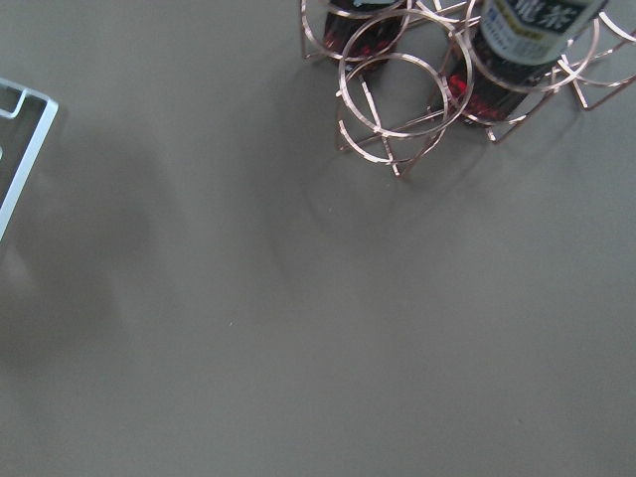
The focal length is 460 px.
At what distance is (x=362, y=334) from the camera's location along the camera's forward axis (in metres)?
0.38

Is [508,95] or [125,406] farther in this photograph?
[125,406]

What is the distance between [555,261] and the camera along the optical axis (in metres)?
0.39

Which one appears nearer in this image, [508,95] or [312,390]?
[508,95]

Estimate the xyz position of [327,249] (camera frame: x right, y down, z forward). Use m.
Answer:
(0.007, 0.007, 0.386)

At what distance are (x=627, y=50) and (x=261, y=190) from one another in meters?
0.34

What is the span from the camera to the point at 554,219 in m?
0.39

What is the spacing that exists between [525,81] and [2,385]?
46.3 cm

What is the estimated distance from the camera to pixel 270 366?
14.87 inches

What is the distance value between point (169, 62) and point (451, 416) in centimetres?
38.3

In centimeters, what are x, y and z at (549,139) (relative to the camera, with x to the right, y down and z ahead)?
(19.7, -8.7, 39.5)

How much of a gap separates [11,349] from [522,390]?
0.42m

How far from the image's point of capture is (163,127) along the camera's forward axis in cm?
39.8

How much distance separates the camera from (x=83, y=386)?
1.238 feet

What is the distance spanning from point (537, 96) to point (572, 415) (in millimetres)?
267

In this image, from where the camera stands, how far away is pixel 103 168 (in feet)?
1.29

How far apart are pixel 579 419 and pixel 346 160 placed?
0.29 m

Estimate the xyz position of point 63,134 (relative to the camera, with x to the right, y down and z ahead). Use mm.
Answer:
(-220, -92, 398)

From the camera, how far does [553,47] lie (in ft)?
0.90

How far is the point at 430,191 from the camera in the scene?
15.39 inches
